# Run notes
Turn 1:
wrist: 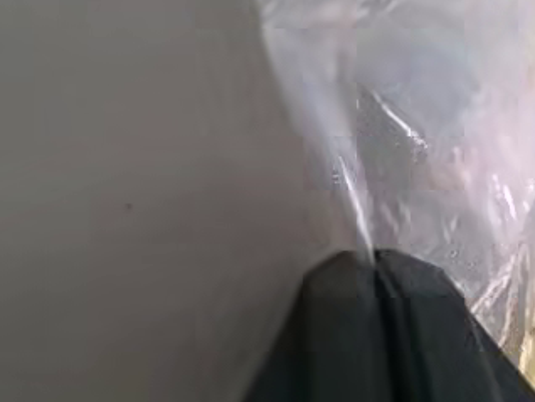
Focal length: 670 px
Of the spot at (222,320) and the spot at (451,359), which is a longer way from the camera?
the spot at (222,320)
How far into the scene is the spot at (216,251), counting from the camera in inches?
3.5 in
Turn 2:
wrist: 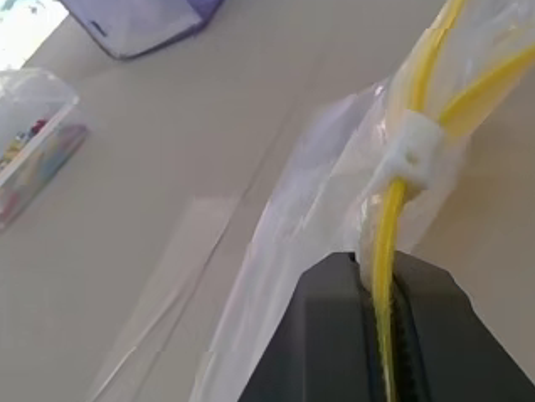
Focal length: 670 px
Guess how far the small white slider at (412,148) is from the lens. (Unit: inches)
3.6 in
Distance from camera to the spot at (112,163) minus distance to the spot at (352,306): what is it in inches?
12.4 in
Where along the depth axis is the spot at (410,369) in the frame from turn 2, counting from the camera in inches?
2.6 in
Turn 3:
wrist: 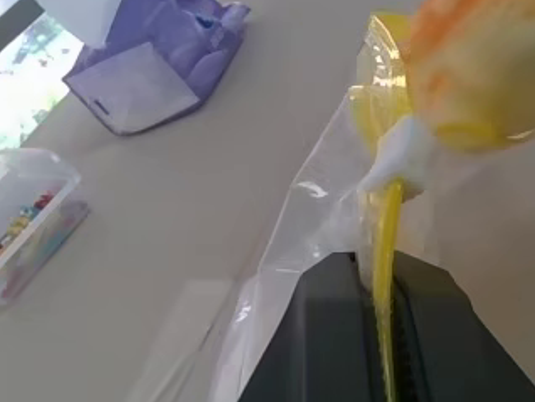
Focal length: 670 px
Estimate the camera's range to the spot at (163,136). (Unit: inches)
18.6 in
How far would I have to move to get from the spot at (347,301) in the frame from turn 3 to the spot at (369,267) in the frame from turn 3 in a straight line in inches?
0.4 in
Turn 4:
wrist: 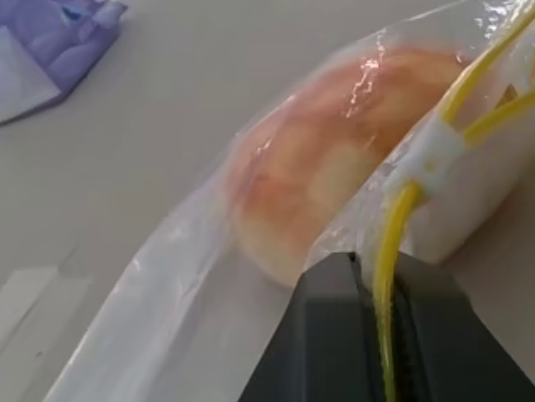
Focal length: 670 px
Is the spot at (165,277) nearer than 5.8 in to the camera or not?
no
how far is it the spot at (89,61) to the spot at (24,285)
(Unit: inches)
8.8 in
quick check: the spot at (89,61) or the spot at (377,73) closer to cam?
the spot at (377,73)
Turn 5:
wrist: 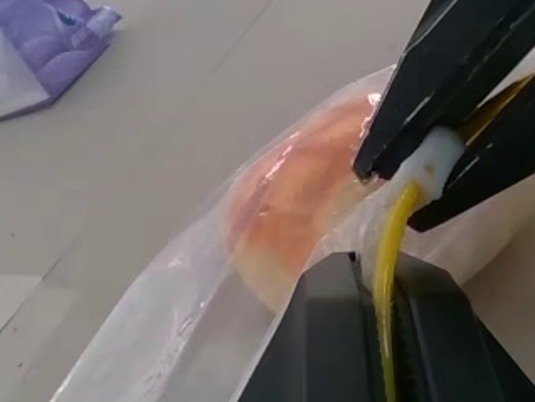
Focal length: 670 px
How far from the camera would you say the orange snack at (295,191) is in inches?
6.9 in
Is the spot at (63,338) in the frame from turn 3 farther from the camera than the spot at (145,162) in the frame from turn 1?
yes
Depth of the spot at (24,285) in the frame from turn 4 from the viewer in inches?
11.4 in
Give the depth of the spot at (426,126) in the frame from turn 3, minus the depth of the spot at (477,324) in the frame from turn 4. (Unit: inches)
1.5 in
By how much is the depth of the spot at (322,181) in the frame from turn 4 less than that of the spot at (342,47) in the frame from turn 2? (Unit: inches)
6.0 in
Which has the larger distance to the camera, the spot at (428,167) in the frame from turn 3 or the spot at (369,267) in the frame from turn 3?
the spot at (428,167) in the frame from turn 3
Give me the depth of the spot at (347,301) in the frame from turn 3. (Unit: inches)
3.0 in
